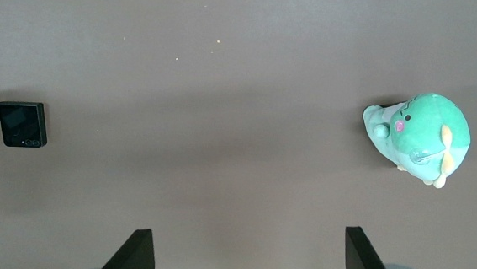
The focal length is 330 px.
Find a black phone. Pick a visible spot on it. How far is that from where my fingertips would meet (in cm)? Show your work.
Where the fingertips would meet: pixel (249, 233), depth ≈ 16.4 cm
Black phone: pixel (21, 118), depth ≈ 58.8 cm
Forward = object depth − fingertip depth = 58.8 − 16.4 = 42.4 cm
Right of the fingertips ≈ -44.5 cm
Down from the fingertips ≈ -5.4 cm
Straight-line distance = √(forward² + right² + down²) = √(42.4² + (-44.5)² + (-5.4)²) = 61.7 cm
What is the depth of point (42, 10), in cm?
56.1
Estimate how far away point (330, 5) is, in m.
0.556
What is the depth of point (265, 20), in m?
0.563
